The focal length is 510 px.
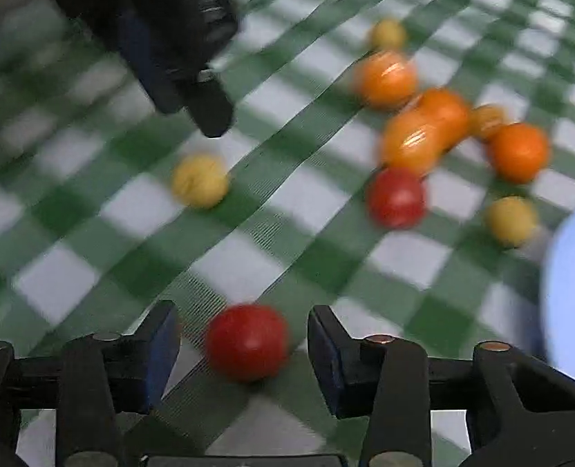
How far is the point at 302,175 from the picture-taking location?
0.28 meters

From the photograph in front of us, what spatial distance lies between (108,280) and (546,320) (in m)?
0.20

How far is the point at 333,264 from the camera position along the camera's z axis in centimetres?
24.5

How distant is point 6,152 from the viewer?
0.871ft

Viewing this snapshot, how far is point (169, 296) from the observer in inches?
8.85

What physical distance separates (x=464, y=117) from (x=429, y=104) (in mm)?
23

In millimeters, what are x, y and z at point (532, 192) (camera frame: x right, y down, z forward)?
(154, -23, 298)

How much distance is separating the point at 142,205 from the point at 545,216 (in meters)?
0.23

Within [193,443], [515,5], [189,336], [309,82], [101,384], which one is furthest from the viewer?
[515,5]

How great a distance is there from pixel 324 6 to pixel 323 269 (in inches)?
10.14

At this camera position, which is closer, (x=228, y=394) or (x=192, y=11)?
(x=192, y=11)

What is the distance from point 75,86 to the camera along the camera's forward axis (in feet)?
1.00

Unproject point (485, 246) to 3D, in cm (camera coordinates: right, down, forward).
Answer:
(10.6, 0.8, 26.2)

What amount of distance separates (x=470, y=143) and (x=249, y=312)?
200mm

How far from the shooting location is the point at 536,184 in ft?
0.99

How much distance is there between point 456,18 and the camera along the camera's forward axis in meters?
0.41

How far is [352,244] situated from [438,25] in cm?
25.0

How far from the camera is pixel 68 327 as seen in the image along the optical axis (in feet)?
0.68

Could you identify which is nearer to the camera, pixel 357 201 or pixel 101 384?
pixel 101 384

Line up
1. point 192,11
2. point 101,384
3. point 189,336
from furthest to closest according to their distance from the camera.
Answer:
1. point 189,336
2. point 192,11
3. point 101,384

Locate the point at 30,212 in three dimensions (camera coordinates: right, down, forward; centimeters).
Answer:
(-13.2, -0.9, 24.2)

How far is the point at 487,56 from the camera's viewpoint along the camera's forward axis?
1.244 feet

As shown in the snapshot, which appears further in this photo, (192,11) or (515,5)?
(515,5)
